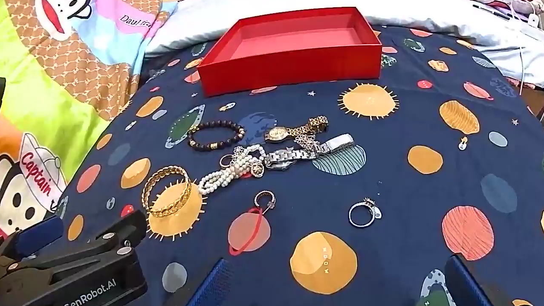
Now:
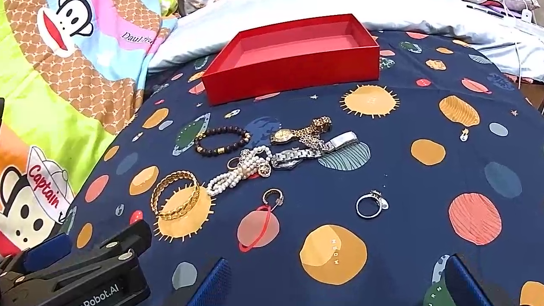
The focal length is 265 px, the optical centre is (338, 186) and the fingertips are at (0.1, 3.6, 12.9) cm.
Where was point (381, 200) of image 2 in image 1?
[374, 208]
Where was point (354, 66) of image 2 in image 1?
[355, 63]
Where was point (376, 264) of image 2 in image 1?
[366, 275]
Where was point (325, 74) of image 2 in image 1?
[325, 70]
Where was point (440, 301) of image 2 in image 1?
out of view
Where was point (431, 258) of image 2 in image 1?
[421, 272]
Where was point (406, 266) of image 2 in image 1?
[396, 278]
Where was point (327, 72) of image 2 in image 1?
[326, 68]
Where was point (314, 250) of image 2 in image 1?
[305, 257]
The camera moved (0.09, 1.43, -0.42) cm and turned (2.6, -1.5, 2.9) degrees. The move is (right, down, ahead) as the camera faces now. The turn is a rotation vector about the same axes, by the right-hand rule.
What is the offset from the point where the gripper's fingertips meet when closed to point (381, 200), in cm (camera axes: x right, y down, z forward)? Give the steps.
Match in image 1: (374, 208)
Lens distortion: small
Without the rotation = (374, 208) rotated by (-2.6, 1.5, -2.9) degrees = (383, 218)
Shift in y = 218 - 200 = 18 px
Pixels from centre = 218 - 186 = 32 px
Depth = (focal length * move down - pixels from centre * move ahead) / shift = (265 * 1.43 - 32 * (-0.42)) / 18 = (378.95 - (-13.44)) / 18 = 392.39 / 18 = 21.8 cm
Right of the camera = (x - centre x) * depth / focal length = (381 - 338) * 21.8 / 265 = 3.5 cm
Down from the camera = (y - centre y) * depth / focal length = (200 - 186) * 21.8 / 265 = 1.2 cm
From the fingertips = (right, down, depth) - fingertips = (3.5, 1.2, 21.8) - (0.1, 3.6, 12.9) = (3.4, -2.4, 8.9) cm
Between the fingers? no
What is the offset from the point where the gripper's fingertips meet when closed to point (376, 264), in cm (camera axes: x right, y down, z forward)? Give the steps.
Match in image 1: (366, 275)
Lens distortion: small
Without the rotation = (366, 275) rotated by (-2.6, 1.5, -2.9) degrees = (378, 287)
Shift in y = 287 - 264 = 23 px
Pixels from centre = 287 - 186 = 101 px
Depth = (focal length * move down - pixels from centre * move ahead) / shift = (265 * 1.43 - 101 * (-0.42)) / 23 = (378.95 - (-42.42)) / 23 = 421.37 / 23 = 18.3 cm
Right of the camera ≈ 2.7 cm
Down from the camera ≈ 5.6 cm
From the fingertips = (right, down, depth) - fingertips = (2.7, 5.6, 18.3) - (0.1, 3.6, 12.9) = (2.6, 2.0, 5.4) cm
Between the fingers? no
